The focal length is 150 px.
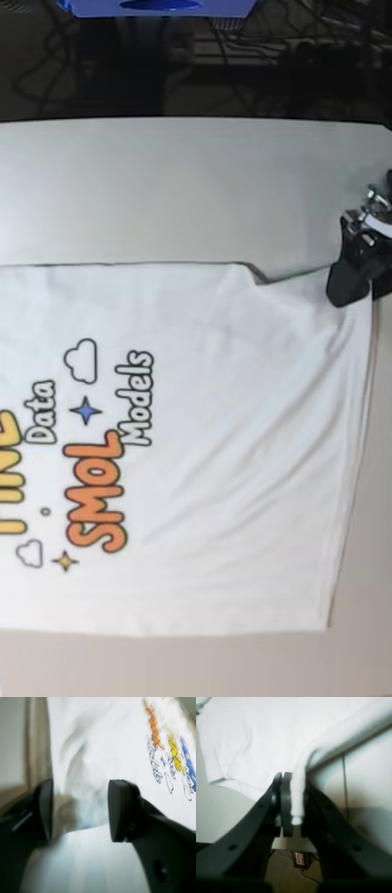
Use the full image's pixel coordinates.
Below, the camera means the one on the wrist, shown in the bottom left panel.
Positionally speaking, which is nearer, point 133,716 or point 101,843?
point 101,843

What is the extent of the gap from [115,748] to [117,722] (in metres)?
0.04

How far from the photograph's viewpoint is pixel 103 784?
15.4 centimetres

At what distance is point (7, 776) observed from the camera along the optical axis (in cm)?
9.4

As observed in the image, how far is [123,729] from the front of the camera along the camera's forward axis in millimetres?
206

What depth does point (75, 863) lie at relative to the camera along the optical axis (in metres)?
0.11

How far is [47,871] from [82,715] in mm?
149

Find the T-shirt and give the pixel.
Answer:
(99,737)

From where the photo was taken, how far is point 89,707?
168mm

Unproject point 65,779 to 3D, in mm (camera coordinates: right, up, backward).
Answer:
(-28, 13, -125)

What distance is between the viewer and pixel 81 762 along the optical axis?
5.53 inches

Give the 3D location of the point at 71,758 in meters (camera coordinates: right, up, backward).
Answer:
(-0.025, 0.033, -0.134)

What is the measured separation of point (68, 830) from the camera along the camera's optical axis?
0.12 metres

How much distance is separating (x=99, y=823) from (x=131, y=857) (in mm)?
55

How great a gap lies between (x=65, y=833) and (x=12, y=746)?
0.07m

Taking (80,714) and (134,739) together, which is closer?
(80,714)

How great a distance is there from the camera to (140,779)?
205 millimetres

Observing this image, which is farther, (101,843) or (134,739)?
(134,739)
